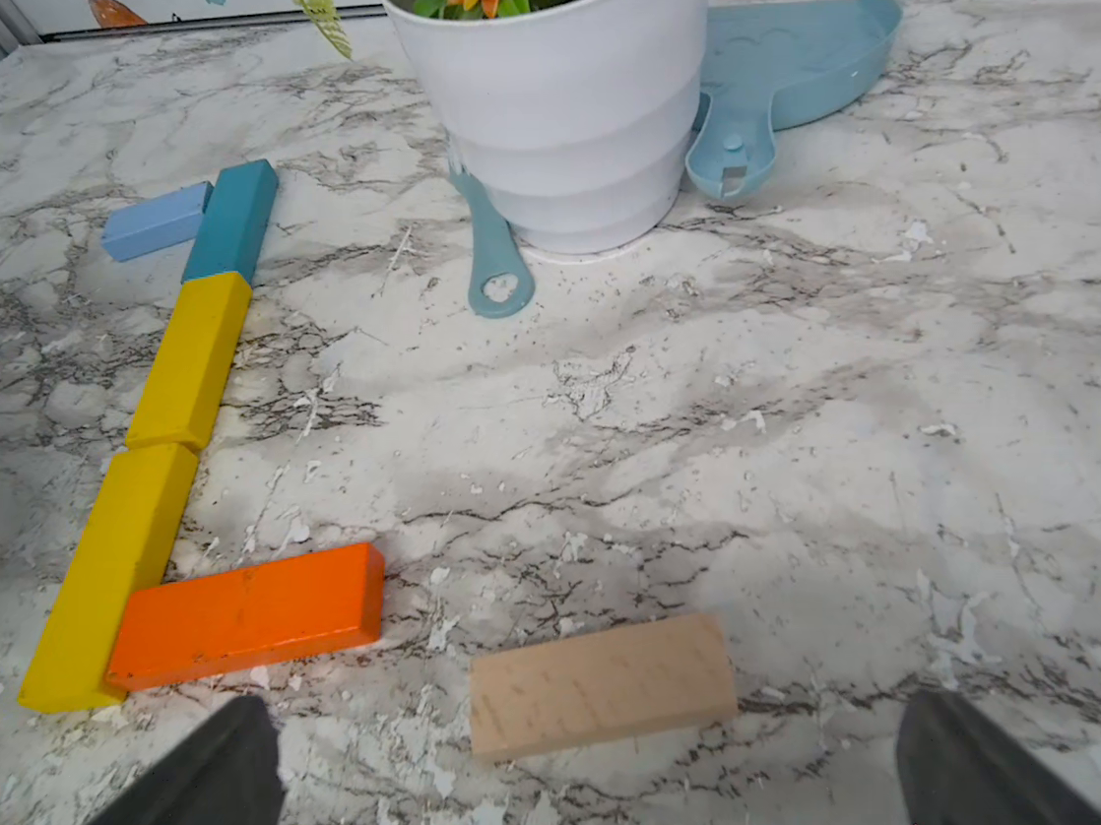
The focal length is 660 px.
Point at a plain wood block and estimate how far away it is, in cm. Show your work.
Location: (639, 678)
Edges: (471, 709), (729, 663)
Apparent size = sqrt((729 - 471)**2 + (709 - 663)**2) = 262 px
True size ~ 7.5 cm
Depth = focal length * true size / apparent size = 660 * 7.5 / 262 = 18.9 cm
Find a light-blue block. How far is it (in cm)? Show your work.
Location: (153, 223)
Edges: (101, 242), (204, 208)
Apparent size = sqrt((204 - 101)**2 + (242 - 208)**2) = 108 px
True size ~ 6.1 cm
Depth = focal length * true size / apparent size = 660 * 6.1 / 108 = 37.3 cm
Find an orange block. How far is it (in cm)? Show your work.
Location: (291, 608)
Edges: (116, 645), (381, 590)
Apparent size = sqrt((381 - 116)**2 + (645 - 590)**2) = 271 px
True size ~ 9.3 cm
Depth = focal length * true size / apparent size = 660 * 9.3 / 271 = 22.6 cm
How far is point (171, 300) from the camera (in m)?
0.349
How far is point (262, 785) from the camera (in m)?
0.093
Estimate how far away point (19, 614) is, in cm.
25.5
